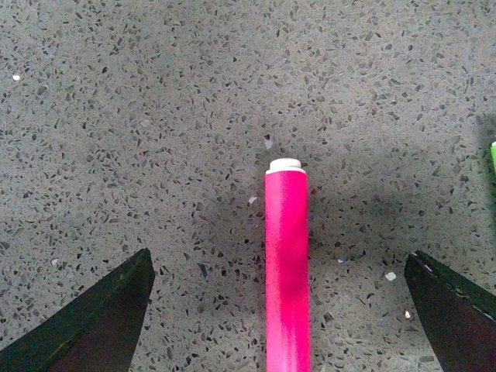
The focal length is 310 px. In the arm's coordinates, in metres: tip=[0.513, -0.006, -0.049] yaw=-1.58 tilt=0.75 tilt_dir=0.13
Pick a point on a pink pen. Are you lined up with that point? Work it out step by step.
Pink pen: at (287, 197)
Where the gripper would land if lowered straight down: (273, 259)
Offset right in the image: about 0.005 m
Offset up in the image: about 0.021 m
Image right, in the arm's axes = (cos(yaw), sin(yaw)) = (cos(-1.58), sin(-1.58)) = (-0.009, -1.000)
Image up, in the arm's axes = (-sin(yaw), cos(yaw)) = (1.000, -0.009)
Move = offset right * image right + offset up * image up = 0.005 * (-0.009, -1.000) + 0.021 * (1.000, -0.009) = (0.021, -0.005) m
Target = tip + move = (0.513, -0.006) + (0.021, -0.005) = (0.534, -0.011) m
Length of the move = sqrt(0.021^2 + (-0.005)^2) = 0.022 m
Lined up (within 0.02 m)? 0.022 >= 0.02, so no
